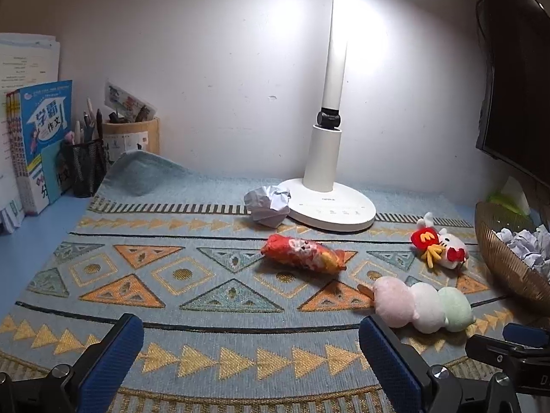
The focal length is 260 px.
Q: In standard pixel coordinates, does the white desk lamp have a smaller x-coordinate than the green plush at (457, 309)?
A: yes
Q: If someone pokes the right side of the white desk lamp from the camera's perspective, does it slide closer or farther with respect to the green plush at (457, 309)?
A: farther
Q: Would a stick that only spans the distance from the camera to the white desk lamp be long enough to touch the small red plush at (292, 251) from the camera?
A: yes
